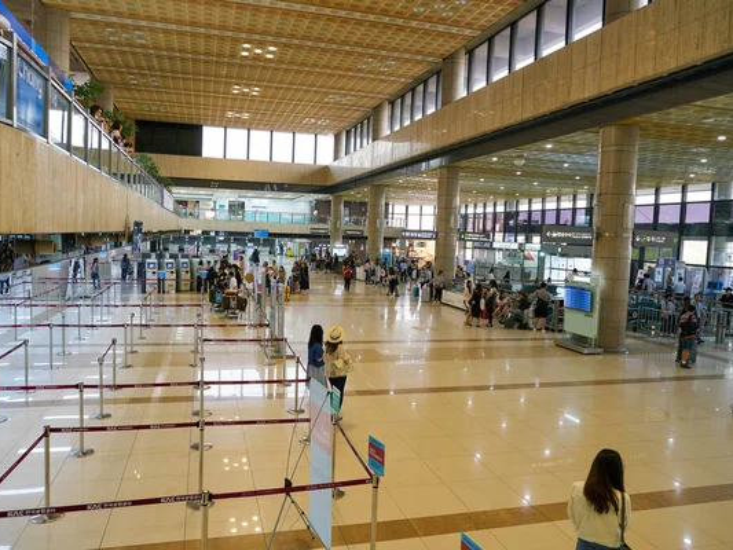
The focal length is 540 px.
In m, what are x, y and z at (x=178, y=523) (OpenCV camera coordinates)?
(-1.78, 2.34, 5.08)

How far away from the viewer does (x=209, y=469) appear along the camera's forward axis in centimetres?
617

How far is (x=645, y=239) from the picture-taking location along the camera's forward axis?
1933 centimetres

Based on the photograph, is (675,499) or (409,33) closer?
(675,499)

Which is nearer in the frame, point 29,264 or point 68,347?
point 29,264

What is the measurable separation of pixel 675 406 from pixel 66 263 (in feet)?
71.1

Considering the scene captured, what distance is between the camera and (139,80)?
27370 mm

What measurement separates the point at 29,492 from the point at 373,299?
19341 mm

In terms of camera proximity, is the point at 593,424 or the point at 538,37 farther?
the point at 538,37

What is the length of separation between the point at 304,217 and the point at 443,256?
70.4 feet

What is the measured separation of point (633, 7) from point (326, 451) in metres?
13.2

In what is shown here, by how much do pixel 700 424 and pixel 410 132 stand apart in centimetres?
1728

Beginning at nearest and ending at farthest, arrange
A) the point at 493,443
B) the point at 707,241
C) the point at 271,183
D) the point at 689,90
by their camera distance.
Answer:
the point at 493,443 < the point at 689,90 < the point at 707,241 < the point at 271,183

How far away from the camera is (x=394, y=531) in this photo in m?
5.09

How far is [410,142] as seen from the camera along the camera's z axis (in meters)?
23.2

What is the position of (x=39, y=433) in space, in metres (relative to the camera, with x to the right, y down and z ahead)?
(-4.32, 2.10, 7.08)

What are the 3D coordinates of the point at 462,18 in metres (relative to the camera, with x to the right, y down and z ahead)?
(3.19, -8.50, 17.97)

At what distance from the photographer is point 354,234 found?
4352cm

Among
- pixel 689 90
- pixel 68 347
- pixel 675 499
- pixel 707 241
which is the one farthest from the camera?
pixel 707 241

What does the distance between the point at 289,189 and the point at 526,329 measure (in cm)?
2523

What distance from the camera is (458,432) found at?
7813 mm

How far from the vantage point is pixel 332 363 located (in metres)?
7.54

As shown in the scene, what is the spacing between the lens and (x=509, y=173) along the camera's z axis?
25911 millimetres
